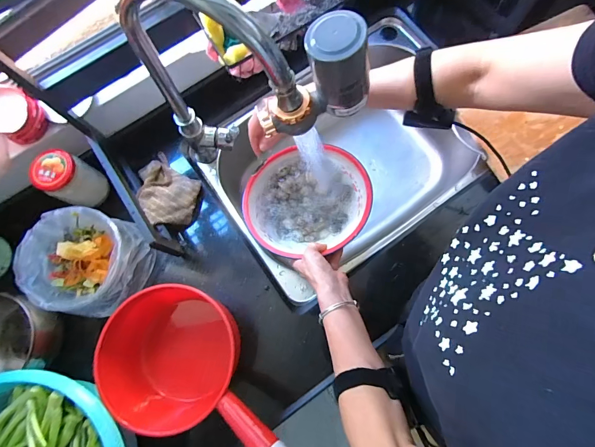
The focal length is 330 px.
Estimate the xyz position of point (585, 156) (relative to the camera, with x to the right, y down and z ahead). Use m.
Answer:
(0.208, -0.048, 0.236)

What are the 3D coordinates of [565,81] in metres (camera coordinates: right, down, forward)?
(0.237, -0.126, 0.290)

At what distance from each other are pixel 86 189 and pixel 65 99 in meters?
0.182

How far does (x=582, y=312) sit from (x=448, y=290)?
0.436 feet

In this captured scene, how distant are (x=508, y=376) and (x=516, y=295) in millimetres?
56

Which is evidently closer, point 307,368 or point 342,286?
point 342,286

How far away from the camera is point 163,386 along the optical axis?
1.797 ft

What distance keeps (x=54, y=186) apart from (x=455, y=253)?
0.603 m

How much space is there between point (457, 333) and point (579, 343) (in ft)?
0.289

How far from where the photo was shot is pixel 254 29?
30.5cm

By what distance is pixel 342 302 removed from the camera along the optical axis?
450 mm

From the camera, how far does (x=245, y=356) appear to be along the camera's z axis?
1.947 feet

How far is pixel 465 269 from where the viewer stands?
30.1cm

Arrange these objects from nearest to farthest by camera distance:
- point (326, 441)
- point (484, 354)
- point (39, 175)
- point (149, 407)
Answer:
point (484, 354)
point (149, 407)
point (39, 175)
point (326, 441)

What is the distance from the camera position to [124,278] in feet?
1.824

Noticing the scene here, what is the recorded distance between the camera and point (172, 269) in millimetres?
602

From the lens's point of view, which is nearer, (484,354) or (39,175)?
(484,354)

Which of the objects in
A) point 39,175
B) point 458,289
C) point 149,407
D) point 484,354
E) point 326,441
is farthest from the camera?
point 326,441

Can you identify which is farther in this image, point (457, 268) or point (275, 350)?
point (275, 350)

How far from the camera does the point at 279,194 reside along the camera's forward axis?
24.99 inches

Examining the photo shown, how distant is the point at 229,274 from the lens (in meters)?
0.612

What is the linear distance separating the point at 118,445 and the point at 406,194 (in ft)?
2.495

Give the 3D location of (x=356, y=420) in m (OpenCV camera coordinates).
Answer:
(0.060, 0.201, 0.334)
